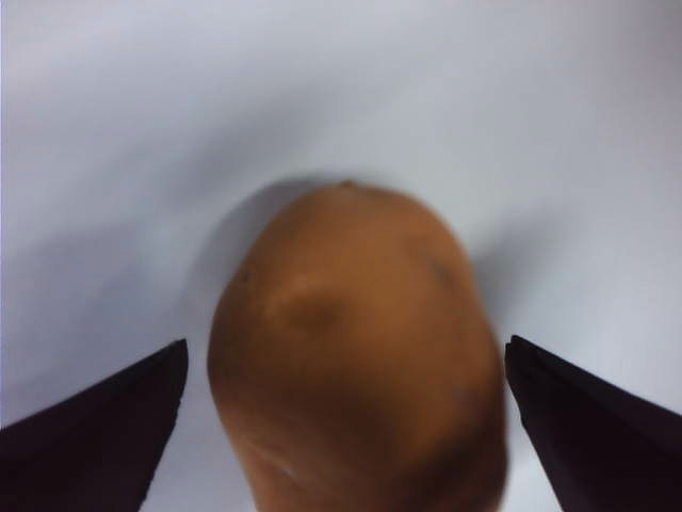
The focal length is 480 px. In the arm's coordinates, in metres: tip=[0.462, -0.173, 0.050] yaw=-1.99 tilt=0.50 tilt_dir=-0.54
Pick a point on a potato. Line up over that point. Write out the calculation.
Potato: at (357, 353)
Where the gripper would land: (348, 354)
Gap right in the picture ≈ 0.001 m
Gap up in the picture ≈ 0.001 m
Picture right, in the arm's axes = (cos(yaw), sin(yaw)) = (cos(-1.99), sin(-1.99)) = (-0.407, -0.913)
Picture up, in the arm's axes = (-sin(yaw), cos(yaw)) = (0.913, -0.407)
Move = gap right × picture right + gap up × picture up = 0.001 × (-0.407, -0.913) + 0.001 × (0.913, -0.407) = (0.001, -0.001) m
Target = tip + move = (0.462, -0.173) + (0.001, -0.001) = (0.463, -0.174) m
Length of the move = √(0.001² + (-0.001)²) = 0.001 m
Already lined up (within 0.02 m)? 0.001 < 0.02, so yes
